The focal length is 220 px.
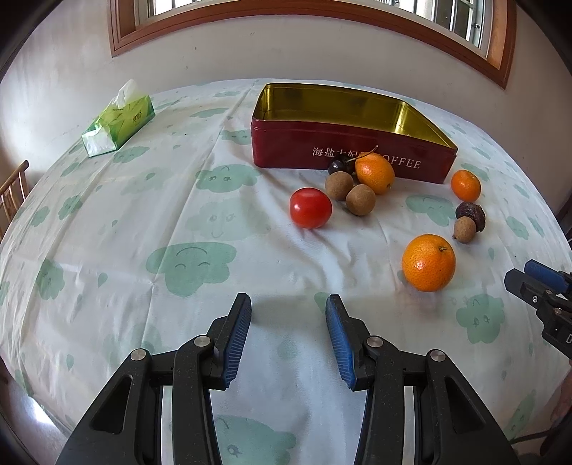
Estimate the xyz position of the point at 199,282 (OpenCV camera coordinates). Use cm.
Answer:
(-5.9, 2.7, 13.7)

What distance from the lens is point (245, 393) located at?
0.317 feet

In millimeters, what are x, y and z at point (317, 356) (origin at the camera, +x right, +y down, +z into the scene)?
(17, 64, 111)

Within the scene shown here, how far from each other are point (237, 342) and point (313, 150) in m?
0.178

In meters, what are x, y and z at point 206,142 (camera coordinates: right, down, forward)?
(-0.104, -0.129, 0.249)

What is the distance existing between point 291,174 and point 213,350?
0.176m

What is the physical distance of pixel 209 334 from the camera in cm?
8.1

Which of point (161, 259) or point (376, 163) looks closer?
point (161, 259)

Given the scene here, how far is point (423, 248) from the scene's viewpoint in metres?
0.123

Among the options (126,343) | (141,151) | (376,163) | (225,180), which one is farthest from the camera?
(141,151)

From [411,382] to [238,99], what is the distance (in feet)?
1.559

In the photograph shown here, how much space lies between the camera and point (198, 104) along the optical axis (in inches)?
14.08

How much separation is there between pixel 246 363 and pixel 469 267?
0.196 m

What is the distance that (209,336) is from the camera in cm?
8.0

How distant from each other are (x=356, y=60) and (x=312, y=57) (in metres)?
0.139

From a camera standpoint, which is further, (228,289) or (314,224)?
(314,224)

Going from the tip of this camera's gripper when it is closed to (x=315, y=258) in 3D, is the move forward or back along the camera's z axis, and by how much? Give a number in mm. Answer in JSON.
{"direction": "forward", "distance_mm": 20}

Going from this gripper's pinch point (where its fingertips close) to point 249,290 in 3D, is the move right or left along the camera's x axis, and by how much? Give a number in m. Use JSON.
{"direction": "left", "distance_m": 0.024}

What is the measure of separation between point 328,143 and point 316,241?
0.099 meters

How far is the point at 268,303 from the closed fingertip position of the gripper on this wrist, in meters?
0.012

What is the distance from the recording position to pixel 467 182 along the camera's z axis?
0.185 meters

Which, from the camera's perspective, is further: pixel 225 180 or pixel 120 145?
pixel 120 145

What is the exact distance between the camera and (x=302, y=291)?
13.5 centimetres

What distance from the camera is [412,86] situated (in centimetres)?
52.1

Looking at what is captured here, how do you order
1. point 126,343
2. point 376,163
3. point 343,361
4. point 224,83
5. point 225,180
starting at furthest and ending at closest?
point 224,83, point 225,180, point 376,163, point 126,343, point 343,361

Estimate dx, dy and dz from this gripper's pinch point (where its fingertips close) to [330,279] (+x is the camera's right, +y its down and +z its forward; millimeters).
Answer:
(29, -11, 10)

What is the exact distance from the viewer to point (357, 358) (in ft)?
0.227
